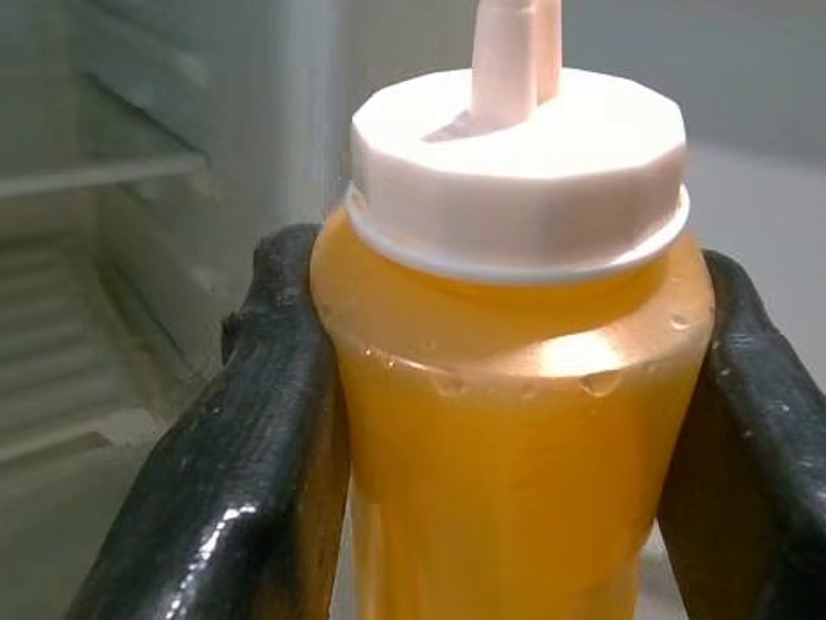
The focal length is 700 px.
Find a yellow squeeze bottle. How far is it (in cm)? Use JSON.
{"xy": [513, 286], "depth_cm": 6.1}
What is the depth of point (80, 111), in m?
0.551
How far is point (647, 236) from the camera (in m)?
0.065
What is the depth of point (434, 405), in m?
0.063
